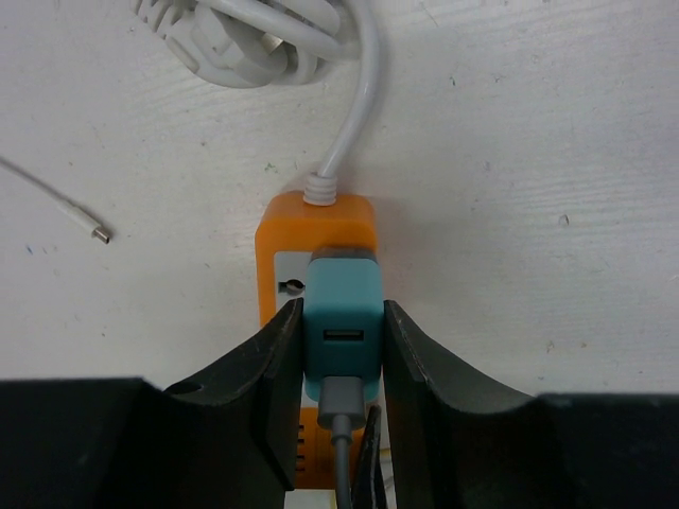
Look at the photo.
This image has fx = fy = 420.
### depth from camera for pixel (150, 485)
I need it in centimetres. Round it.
It's about 3 centimetres away.

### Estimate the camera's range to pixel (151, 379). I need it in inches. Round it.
Approximately 10 inches.

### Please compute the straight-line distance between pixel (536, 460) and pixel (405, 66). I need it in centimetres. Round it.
Best guess: 16 centimetres.

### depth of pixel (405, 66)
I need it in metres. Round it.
That's 0.16 metres.

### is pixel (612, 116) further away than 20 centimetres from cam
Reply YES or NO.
NO

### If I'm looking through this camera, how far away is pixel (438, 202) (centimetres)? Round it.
Estimated at 18 centimetres.

